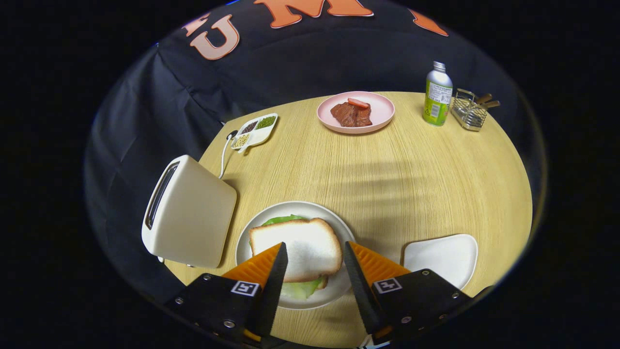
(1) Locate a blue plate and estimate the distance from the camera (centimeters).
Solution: This image doesn't seem to have a blue plate in it.
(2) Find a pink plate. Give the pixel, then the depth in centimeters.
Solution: (380, 114), 36.4 centimetres
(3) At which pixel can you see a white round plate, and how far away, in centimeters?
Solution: (342, 231), 21.1 centimetres
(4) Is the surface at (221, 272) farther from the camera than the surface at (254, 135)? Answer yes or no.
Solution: No.
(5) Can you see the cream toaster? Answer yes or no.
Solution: Yes.
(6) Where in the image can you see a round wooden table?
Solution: (416, 174)
